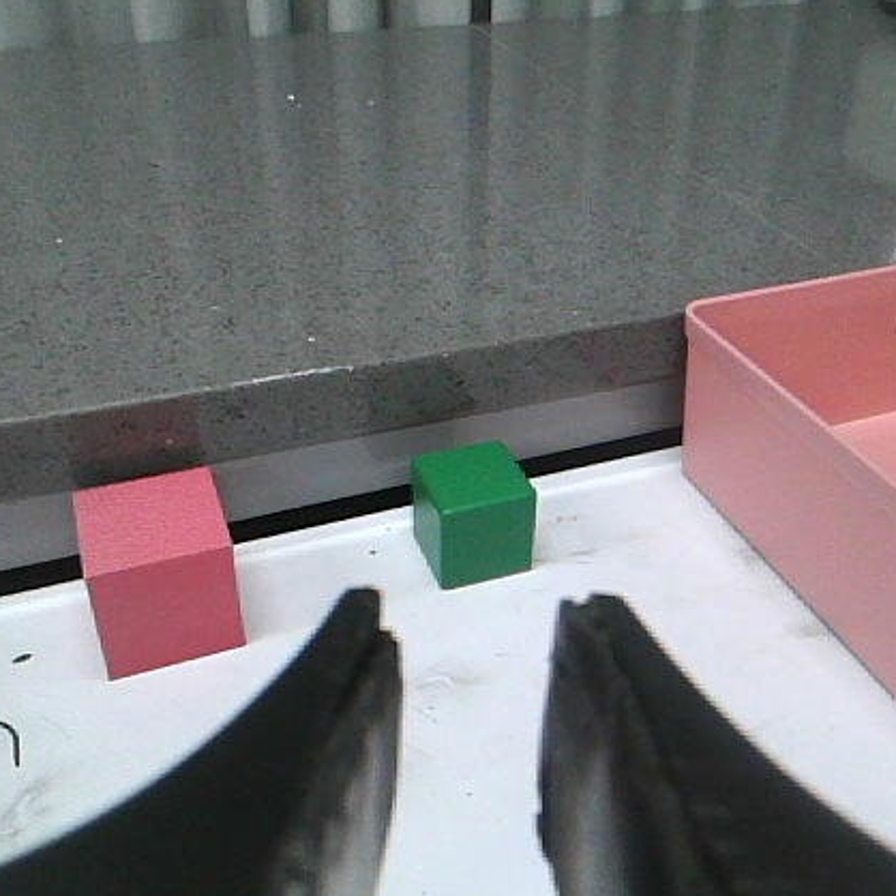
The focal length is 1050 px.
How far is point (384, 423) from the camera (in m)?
0.531
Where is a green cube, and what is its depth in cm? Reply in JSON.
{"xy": [474, 498], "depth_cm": 49.7}
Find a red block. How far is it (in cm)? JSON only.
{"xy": [155, 534], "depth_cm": 45.1}
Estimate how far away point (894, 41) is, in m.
1.064
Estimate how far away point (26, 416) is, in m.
0.462
